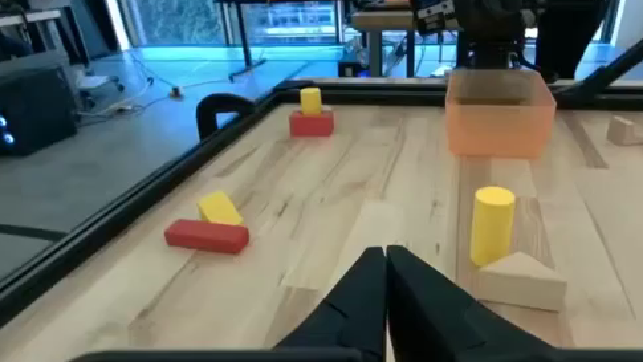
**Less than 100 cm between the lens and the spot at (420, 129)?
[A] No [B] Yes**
B

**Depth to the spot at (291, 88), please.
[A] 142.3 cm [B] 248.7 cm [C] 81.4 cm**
C

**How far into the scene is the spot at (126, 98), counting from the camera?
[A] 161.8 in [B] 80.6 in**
A

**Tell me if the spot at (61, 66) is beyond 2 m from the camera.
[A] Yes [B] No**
A

